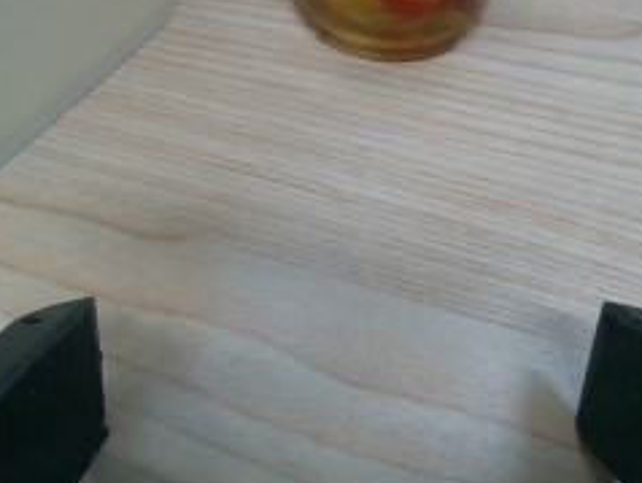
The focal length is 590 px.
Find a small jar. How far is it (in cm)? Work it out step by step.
Pixel: (384, 20)
Edges: (311, 21), (473, 21)
Span in the image = 473 - 311 = 162 px
True span ≈ 3.8 cm
Depth = focal length * true span / span in the image = 590 * 3.8 / 162 = 13.8 cm
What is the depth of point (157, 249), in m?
0.118
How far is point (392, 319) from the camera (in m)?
0.110
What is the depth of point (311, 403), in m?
0.103
